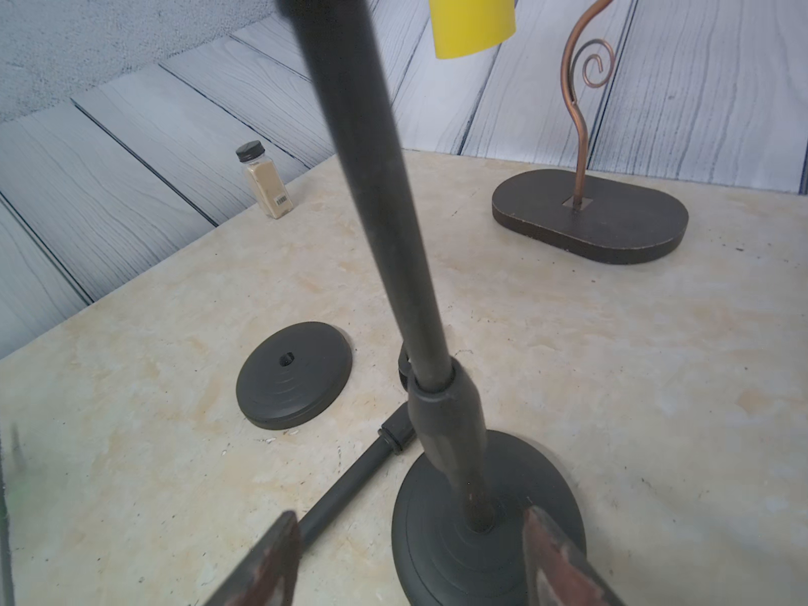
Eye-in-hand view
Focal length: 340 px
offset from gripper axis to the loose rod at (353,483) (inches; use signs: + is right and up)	(-2, -4)
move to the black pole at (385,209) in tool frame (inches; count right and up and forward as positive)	(0, 3, 0)
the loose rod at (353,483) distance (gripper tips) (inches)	6
